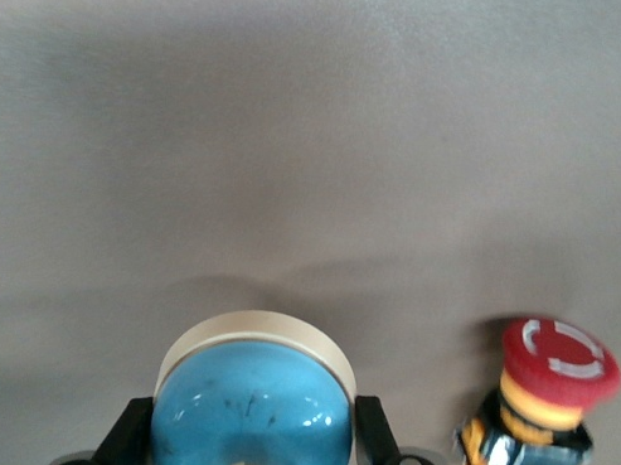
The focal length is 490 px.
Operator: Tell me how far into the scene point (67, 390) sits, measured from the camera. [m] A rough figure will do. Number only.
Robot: 0.20
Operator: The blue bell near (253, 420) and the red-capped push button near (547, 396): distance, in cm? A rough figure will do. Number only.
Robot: 10
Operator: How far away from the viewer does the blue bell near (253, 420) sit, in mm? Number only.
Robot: 121
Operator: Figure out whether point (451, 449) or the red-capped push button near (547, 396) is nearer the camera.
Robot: red-capped push button near (547, 396)
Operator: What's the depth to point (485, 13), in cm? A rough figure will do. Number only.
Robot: 15
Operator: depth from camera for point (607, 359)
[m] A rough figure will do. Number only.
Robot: 0.17
